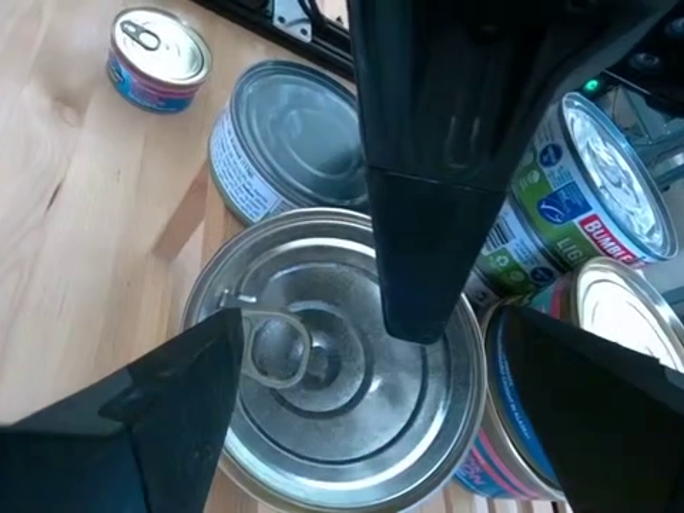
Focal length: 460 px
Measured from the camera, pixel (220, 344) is 0.089 m away.
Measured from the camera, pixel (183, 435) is 0.073 m away.
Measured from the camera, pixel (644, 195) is 0.208 m away.
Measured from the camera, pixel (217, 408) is 0.088 m away.
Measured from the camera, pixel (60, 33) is 0.390 m away.
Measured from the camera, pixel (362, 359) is 0.142 m away.
